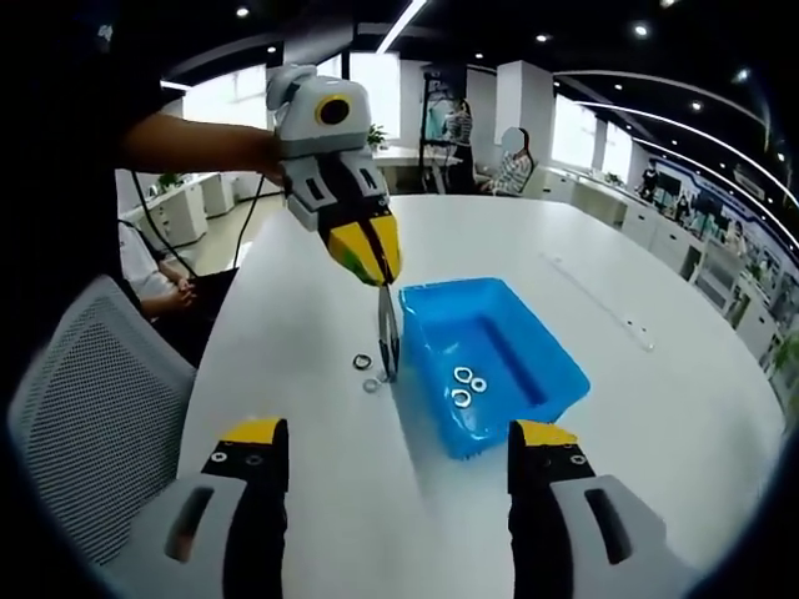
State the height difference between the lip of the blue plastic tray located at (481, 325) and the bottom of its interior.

50 mm

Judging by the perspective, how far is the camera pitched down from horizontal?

36°

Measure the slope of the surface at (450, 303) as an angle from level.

81°

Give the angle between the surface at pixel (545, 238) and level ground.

0°

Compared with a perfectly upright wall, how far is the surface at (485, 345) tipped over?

89°

